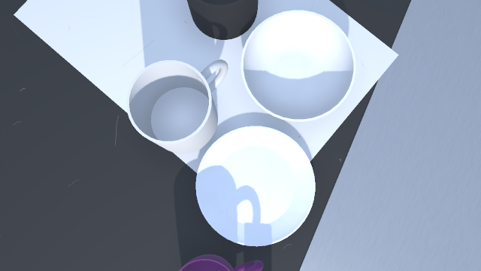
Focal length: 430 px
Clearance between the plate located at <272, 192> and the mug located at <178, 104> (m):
0.007
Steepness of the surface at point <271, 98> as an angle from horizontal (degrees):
35
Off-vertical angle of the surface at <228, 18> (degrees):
0
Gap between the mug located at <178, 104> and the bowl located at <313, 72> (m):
0.017
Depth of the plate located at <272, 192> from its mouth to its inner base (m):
0.010
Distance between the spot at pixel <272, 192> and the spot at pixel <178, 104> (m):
0.168
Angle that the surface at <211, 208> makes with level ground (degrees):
23
